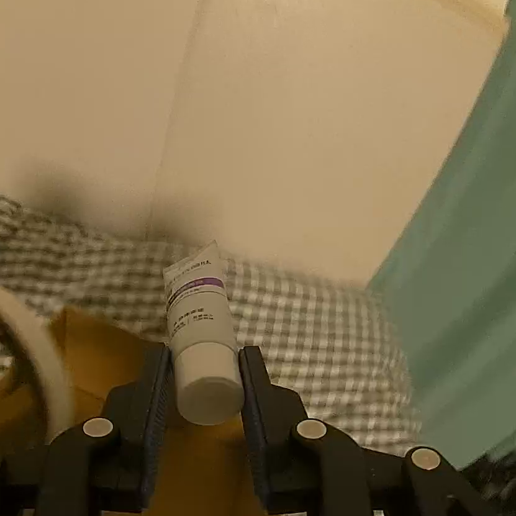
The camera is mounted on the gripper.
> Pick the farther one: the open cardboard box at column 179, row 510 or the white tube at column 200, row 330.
the open cardboard box
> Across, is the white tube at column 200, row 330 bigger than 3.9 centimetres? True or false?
false
